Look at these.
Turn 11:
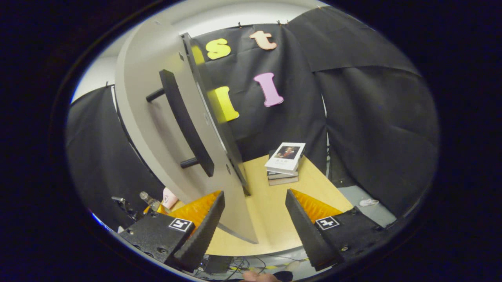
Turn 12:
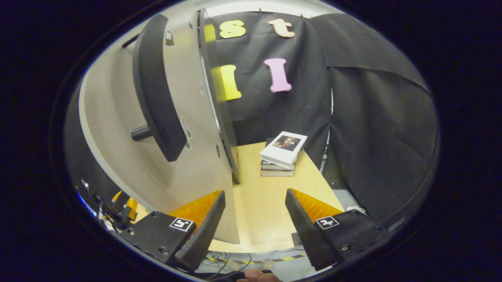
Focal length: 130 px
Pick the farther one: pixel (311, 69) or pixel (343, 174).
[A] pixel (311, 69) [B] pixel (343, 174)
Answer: B
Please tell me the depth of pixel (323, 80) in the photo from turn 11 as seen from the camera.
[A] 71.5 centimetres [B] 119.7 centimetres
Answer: A
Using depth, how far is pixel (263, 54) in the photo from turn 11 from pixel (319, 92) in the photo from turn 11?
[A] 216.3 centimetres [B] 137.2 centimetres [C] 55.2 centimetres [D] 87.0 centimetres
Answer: C
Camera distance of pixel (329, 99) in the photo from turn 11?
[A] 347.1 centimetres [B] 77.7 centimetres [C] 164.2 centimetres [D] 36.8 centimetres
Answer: B
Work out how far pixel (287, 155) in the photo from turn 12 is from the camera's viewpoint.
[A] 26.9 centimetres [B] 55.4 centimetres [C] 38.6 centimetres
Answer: B
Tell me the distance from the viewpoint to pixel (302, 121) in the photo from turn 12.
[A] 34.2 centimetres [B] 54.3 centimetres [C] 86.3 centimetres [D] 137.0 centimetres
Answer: C
